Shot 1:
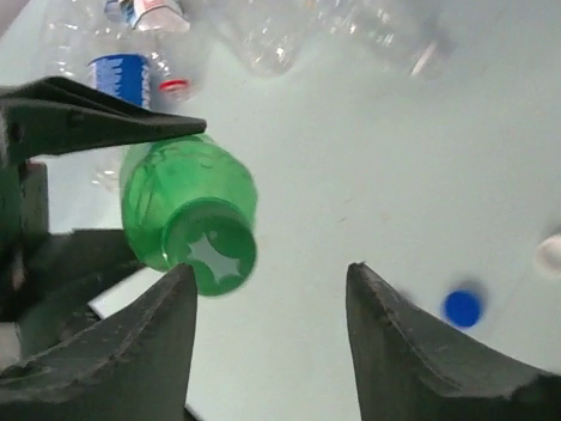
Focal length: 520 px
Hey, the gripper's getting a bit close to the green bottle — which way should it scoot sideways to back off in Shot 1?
right

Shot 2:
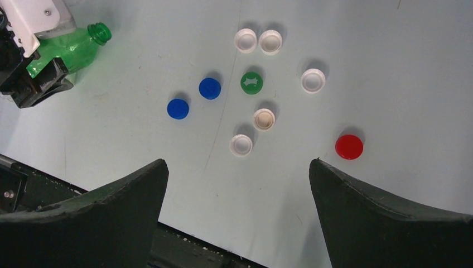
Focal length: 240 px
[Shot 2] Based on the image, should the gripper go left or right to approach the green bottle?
left

